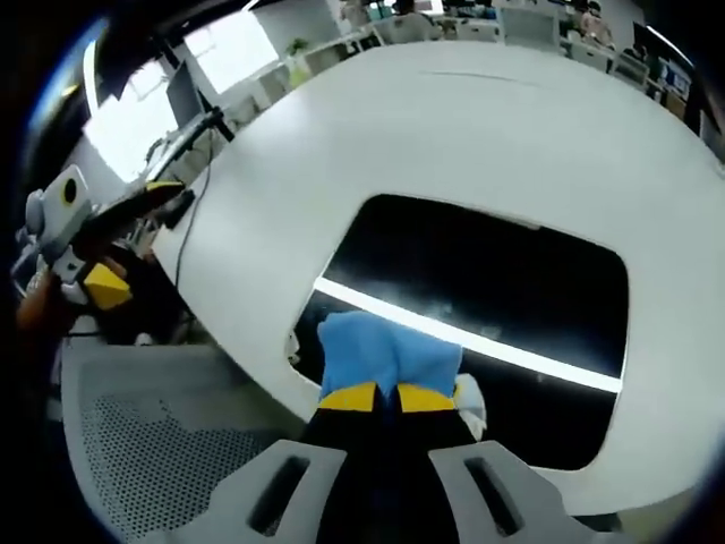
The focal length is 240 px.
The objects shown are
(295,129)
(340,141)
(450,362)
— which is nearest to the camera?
(450,362)

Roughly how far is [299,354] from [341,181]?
0.566 ft

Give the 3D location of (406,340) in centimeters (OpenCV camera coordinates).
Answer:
(1.6, 3.2, 11.7)

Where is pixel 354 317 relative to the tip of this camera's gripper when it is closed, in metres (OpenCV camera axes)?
(-0.023, -0.033, 0.004)

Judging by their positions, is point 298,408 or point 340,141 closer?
point 298,408

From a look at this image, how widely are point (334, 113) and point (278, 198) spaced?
8.50 inches

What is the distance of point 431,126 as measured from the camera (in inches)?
9.57

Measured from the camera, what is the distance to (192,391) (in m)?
0.131

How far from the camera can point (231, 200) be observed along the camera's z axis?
304 millimetres

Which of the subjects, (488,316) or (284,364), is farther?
(284,364)

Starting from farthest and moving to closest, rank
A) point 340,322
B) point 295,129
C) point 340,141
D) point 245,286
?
point 295,129 > point 340,141 > point 245,286 > point 340,322

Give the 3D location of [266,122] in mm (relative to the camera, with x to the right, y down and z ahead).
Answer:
(-270, -388, 463)

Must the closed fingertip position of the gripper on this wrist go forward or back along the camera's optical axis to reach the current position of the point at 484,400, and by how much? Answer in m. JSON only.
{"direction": "back", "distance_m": 0.018}

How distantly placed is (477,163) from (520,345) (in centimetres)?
16.8

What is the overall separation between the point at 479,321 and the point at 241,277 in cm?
21.4

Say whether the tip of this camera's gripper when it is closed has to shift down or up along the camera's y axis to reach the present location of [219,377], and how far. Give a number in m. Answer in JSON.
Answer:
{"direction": "down", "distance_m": 0.033}

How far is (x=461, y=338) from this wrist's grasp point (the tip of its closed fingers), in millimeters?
44

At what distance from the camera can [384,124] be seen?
0.273 metres

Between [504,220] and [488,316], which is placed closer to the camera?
[488,316]

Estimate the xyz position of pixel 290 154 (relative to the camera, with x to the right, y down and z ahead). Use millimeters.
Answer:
(-125, -184, 307)

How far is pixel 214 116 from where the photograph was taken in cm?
54.4

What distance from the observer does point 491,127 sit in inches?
8.56

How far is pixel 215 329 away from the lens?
0.196 meters

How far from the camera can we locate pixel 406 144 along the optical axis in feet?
0.774

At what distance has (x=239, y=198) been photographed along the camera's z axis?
11.64 inches

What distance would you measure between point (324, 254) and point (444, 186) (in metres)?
0.118

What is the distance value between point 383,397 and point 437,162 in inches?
8.14
